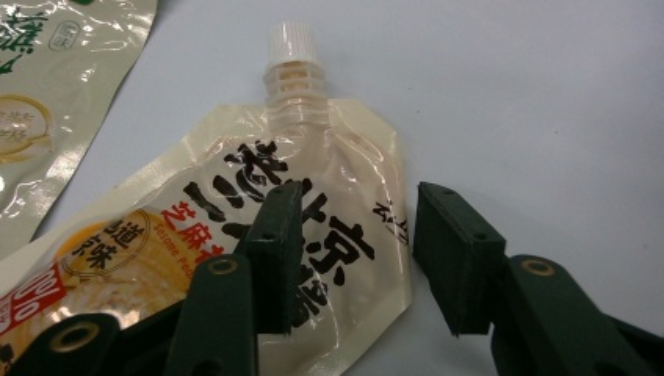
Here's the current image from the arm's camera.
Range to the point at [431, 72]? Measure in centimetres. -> Maybe 14 centimetres.
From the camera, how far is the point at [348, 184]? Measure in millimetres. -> About 117 millimetres from the camera.
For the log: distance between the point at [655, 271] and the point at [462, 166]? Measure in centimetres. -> Looks like 6 centimetres.
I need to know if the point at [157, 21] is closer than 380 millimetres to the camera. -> Yep
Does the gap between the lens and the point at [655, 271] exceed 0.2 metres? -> Nope
